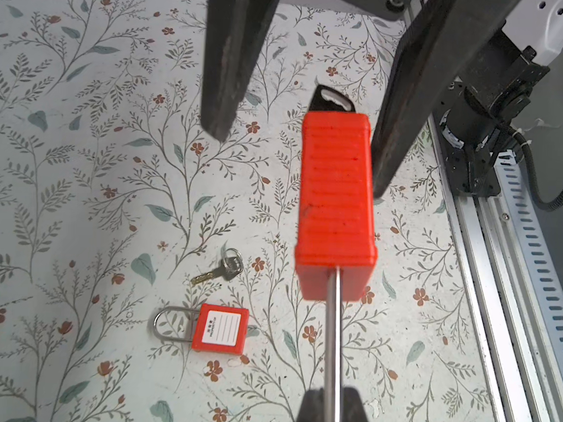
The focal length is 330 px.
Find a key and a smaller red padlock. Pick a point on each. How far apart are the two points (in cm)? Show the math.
Key: at (228, 268), depth ≈ 35.2 cm
Smaller red padlock: at (219, 326), depth ≈ 31.0 cm
Gap across the image ≈ 4.5 cm
Depth gap = 35.2 − 31.0 = 4.2 cm
Straight-line distance = √(gap across the image² + depth gap²) = √(4.5² + 4.2²) = 6.2 cm
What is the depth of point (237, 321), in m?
0.314
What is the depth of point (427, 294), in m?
0.380
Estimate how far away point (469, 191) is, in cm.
44.1
